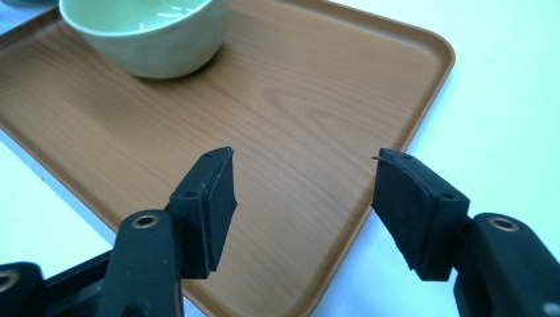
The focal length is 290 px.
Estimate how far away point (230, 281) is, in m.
0.152
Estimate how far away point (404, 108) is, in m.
0.206
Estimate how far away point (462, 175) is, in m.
0.179
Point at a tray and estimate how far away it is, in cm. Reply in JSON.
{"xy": [312, 93], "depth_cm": 22.3}
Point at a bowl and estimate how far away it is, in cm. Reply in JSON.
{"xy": [157, 36], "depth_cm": 18.1}
